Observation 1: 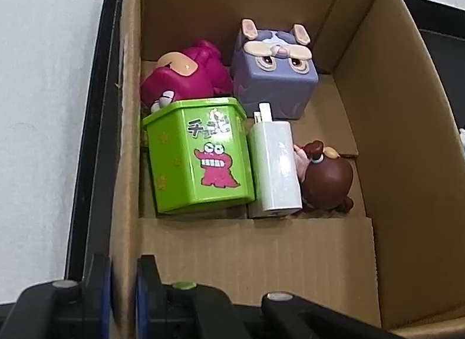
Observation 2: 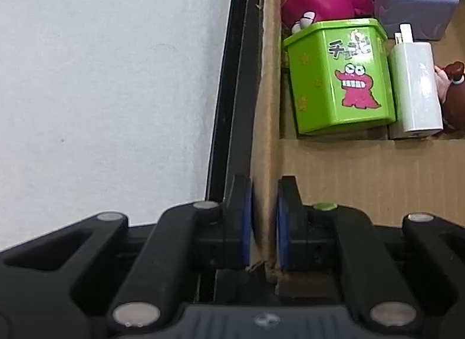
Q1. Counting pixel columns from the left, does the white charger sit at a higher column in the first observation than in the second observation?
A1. no

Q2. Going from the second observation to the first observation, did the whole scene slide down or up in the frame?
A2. down

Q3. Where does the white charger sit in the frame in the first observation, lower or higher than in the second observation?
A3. lower

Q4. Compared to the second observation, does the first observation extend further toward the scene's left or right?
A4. right

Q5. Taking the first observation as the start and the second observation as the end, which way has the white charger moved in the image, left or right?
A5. right

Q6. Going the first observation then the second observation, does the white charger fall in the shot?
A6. no

